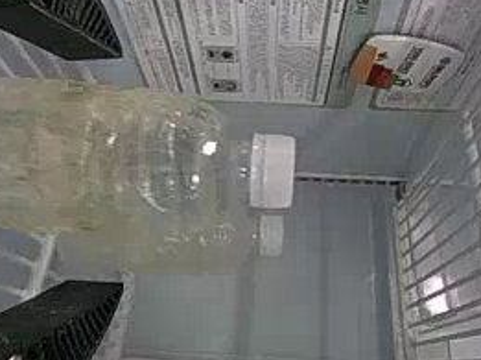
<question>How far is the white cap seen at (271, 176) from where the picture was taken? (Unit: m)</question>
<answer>Estimated at 0.157 meters.</answer>
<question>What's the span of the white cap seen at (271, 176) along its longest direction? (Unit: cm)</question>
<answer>around 2.9 centimeters</answer>
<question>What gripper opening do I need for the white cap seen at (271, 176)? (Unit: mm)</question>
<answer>17 millimeters or so.</answer>
